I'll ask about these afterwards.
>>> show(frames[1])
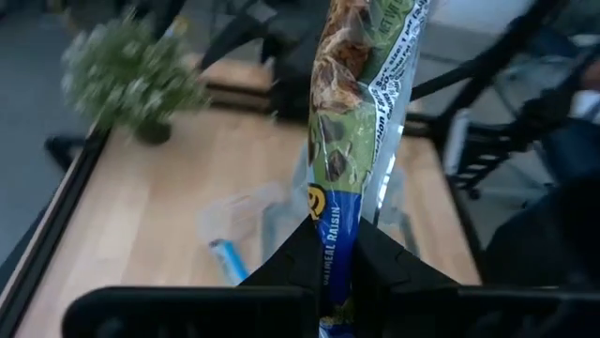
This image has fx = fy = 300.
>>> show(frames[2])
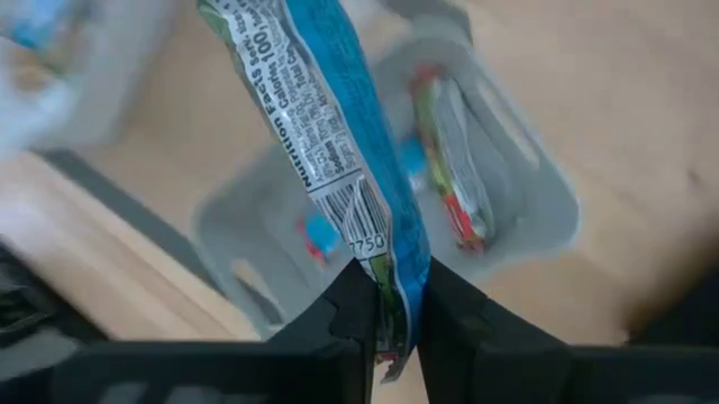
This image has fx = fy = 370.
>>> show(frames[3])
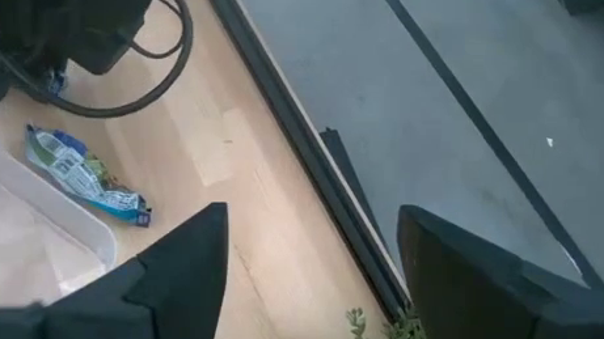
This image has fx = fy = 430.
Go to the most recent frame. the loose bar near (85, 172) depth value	35 centimetres
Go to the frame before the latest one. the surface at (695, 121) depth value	24 centimetres
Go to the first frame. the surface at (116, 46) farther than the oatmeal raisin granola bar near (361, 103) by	33 centimetres
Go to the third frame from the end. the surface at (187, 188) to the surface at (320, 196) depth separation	46 centimetres
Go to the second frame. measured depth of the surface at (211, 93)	31 centimetres
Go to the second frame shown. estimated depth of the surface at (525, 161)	22 centimetres
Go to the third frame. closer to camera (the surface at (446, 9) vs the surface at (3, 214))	The surface at (3, 214)
